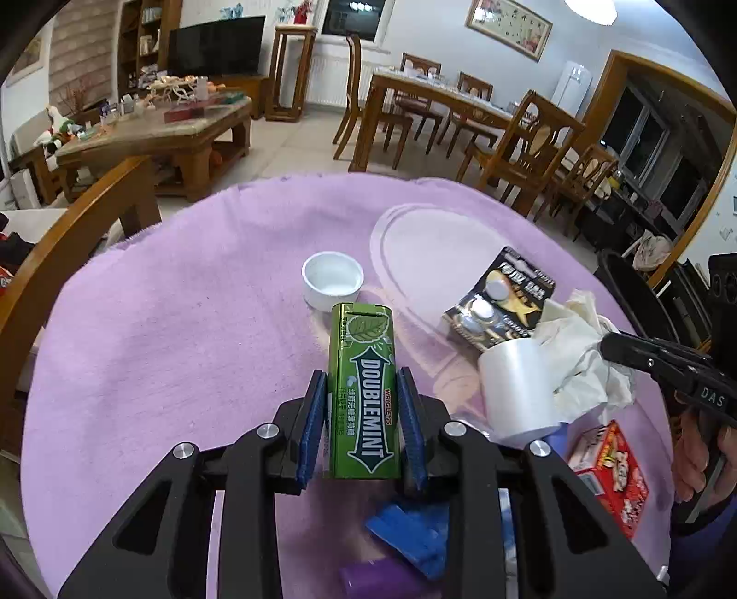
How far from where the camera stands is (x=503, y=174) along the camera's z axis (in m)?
1.543

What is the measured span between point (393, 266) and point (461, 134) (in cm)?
341.2

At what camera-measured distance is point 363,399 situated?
0.106 meters

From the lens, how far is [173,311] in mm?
133

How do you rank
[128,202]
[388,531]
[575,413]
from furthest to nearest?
[128,202] → [575,413] → [388,531]

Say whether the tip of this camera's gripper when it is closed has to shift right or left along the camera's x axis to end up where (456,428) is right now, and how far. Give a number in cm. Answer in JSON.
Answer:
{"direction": "right", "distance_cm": 2.8}

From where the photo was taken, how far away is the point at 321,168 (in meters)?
1.890

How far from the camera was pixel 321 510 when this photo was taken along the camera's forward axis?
93mm

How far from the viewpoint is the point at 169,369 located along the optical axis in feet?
0.371

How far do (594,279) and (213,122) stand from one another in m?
1.706

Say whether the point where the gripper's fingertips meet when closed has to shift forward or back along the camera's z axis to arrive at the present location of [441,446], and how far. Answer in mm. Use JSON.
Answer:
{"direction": "back", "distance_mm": 59}

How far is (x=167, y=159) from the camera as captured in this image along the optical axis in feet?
3.965

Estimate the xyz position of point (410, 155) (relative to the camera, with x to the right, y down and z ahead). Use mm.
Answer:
(463, -1471, 2456)

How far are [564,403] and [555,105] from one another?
5.880 ft

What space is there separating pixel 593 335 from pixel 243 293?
204 millimetres

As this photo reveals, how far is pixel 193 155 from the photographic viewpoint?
1136 mm

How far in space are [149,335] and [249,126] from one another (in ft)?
7.160

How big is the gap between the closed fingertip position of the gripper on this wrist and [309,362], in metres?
0.028

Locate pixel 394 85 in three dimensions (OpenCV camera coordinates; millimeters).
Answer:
(196, -1357, 1342)

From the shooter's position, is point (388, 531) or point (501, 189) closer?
point (388, 531)

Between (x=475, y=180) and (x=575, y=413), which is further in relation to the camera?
(x=475, y=180)

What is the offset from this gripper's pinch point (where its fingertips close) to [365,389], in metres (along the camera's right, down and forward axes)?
(0.001, -0.003, -0.023)

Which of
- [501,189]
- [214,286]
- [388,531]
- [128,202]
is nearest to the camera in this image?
[388,531]

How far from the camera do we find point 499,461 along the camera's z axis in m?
0.064

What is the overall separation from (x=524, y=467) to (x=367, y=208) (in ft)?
0.722

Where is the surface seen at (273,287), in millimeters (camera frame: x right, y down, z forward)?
(-52, -12, 159)

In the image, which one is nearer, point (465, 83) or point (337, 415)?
point (337, 415)
